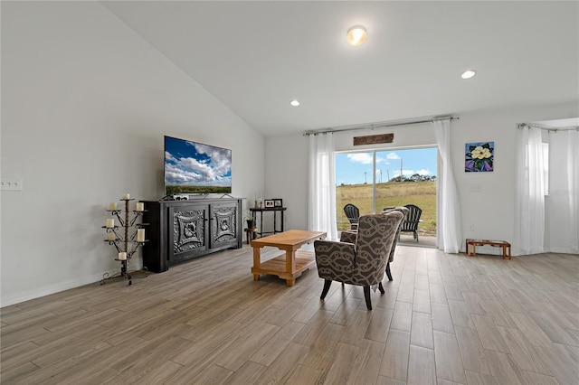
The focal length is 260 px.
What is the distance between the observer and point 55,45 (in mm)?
2863

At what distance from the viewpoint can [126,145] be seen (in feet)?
11.8

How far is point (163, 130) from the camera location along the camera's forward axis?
409cm

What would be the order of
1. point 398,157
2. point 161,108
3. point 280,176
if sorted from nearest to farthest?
point 161,108, point 398,157, point 280,176

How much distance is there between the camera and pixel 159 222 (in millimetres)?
3492

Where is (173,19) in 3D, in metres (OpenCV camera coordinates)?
(-1.49, -2.21, 3.32)

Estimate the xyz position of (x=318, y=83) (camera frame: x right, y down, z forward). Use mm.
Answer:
(478, -1774, 4227)

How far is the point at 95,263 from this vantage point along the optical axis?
10.6 feet

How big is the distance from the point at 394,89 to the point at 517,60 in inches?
59.0

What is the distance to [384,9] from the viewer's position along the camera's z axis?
2826 millimetres

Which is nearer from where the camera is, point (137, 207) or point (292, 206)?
point (137, 207)

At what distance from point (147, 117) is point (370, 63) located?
3.33 metres

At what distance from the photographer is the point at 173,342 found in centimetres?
188

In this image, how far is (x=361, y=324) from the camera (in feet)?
6.98

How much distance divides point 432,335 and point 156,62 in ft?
15.7

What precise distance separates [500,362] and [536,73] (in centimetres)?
392

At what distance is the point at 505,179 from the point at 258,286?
4.59 m

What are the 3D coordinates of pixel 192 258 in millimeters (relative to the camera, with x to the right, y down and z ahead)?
(-1520, 1025, 4059)

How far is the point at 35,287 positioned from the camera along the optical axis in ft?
8.89

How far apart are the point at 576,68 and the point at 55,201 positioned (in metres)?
6.64

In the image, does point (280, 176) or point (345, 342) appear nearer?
point (345, 342)

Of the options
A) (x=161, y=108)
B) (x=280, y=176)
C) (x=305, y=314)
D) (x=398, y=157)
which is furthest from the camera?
(x=280, y=176)

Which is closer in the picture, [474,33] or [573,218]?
[474,33]
